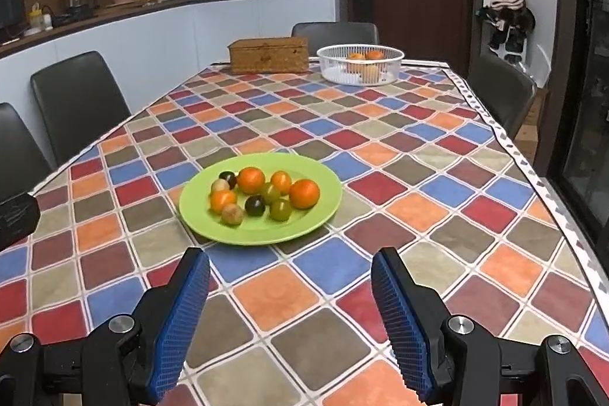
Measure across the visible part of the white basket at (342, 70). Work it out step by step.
True size ~ 23.1 cm
Opposite edges: (320, 65), (401, 65)
Apparent size = 401 - 320 = 81 px
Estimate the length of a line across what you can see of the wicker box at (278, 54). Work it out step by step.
True size ~ 25.3 cm
Opposite edges: (230, 56), (307, 54)
Apparent size = sqrt((307 - 230)**2 + (56 - 54)**2) = 77 px
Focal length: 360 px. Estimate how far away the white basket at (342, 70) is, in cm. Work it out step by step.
Distance = focal length * true size / apparent size = 360 * 23.1 / 81 = 102.7 cm
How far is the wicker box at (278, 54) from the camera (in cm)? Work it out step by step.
Distance = focal length * true size / apparent size = 360 * 25.3 / 77 = 118.3 cm
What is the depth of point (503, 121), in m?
0.692
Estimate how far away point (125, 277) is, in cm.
36.7
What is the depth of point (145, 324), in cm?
8.2
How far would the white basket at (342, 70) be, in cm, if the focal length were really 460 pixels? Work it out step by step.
Distance = focal length * true size / apparent size = 460 * 23.1 / 81 = 131.2 cm
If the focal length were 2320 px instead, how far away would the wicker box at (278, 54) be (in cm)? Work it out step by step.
Distance = focal length * true size / apparent size = 2320 * 25.3 / 77 = 762.3 cm
